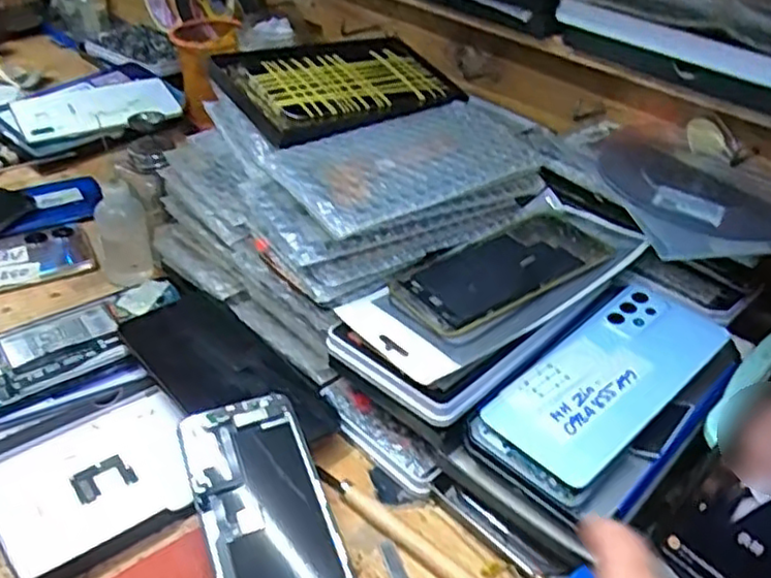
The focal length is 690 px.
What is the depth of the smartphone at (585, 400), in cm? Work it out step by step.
Edges: (526, 457), (679, 304)
True span parallel to the image plane ≈ 12.8 cm
Span in pixels = √((679 − 526)² + (457 − 304)²) = 216 px
Distance = focal length × true span ÷ span in pixels = 690 × 12.8 ÷ 216 = 40.9 cm
